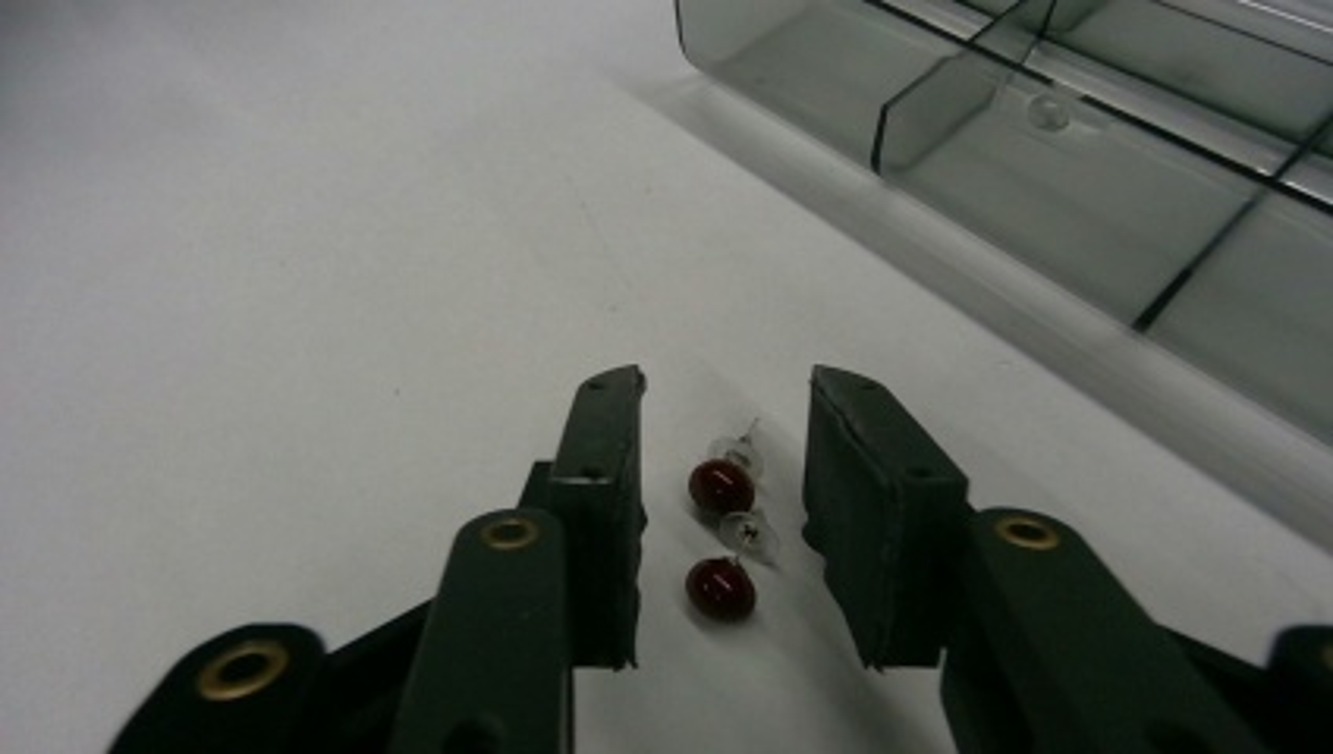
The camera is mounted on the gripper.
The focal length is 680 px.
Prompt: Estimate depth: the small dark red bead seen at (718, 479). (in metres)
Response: 0.115 m.

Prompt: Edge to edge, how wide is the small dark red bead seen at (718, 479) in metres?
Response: 0.011 m.

